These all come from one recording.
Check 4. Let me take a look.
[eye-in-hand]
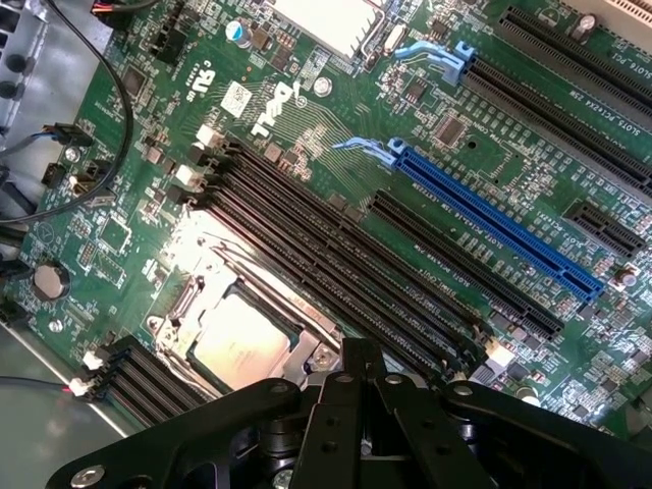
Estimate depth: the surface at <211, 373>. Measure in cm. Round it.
20 cm.
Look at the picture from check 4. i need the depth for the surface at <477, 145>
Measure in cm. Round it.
16 cm.
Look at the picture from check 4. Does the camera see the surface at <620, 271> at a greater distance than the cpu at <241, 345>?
No.
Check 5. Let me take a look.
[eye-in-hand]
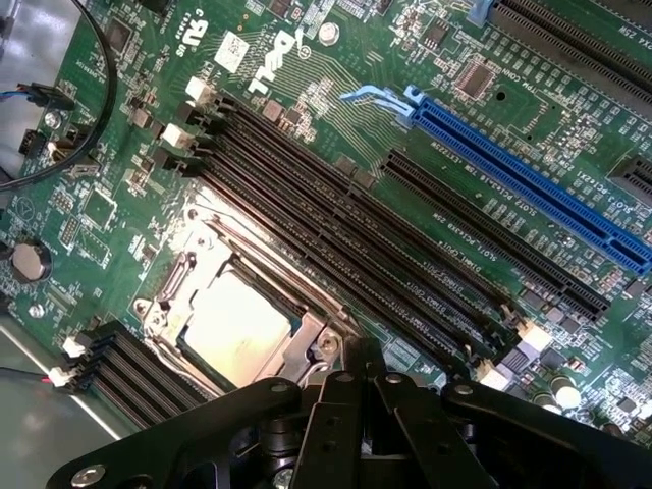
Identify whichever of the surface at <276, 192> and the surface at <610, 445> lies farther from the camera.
The surface at <276, 192>.
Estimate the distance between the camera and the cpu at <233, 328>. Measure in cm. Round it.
17 cm.
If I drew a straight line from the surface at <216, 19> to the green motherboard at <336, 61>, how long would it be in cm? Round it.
5 cm.
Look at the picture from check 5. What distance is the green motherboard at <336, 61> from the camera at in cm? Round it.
15 cm.
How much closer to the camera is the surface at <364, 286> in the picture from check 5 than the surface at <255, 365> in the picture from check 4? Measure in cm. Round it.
3 cm.
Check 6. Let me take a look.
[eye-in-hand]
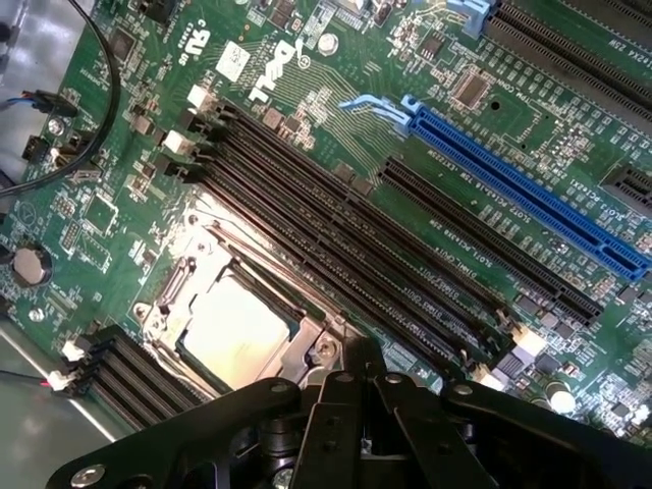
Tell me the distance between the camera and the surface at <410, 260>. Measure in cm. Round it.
15 cm.
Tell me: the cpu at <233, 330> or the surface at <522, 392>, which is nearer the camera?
The surface at <522, 392>.
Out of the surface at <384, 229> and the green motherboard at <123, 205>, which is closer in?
The surface at <384, 229>.
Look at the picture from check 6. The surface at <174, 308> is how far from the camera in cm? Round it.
18 cm.
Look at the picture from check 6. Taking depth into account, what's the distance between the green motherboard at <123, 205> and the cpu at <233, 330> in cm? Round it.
8 cm.
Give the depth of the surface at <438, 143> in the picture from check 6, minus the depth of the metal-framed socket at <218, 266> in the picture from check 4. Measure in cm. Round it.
-5 cm.
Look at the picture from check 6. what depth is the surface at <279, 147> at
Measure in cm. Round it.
16 cm.
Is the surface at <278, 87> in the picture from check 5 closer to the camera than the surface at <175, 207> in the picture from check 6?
Yes.
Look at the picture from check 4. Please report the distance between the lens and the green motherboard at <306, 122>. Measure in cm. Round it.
18 cm.
